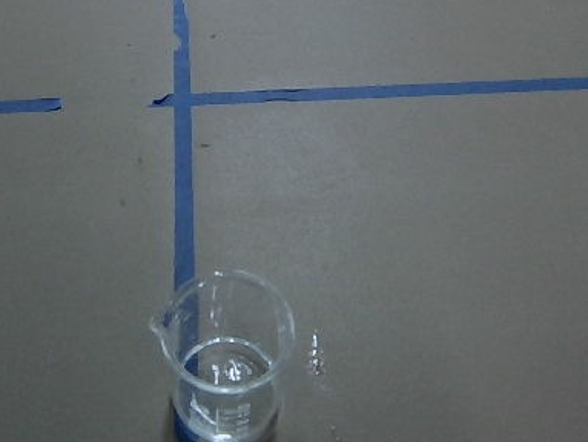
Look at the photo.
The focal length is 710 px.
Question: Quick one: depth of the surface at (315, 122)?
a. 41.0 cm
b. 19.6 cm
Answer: a.

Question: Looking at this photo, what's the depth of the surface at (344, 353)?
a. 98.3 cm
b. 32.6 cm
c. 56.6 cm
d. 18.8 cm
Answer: b.

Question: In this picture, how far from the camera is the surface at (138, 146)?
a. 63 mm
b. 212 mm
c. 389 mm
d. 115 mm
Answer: c.

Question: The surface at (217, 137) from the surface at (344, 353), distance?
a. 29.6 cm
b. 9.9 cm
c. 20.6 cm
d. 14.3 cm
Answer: d.

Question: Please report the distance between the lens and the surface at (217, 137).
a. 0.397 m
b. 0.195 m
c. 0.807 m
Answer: a.

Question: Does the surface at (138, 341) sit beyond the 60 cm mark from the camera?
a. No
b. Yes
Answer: a.

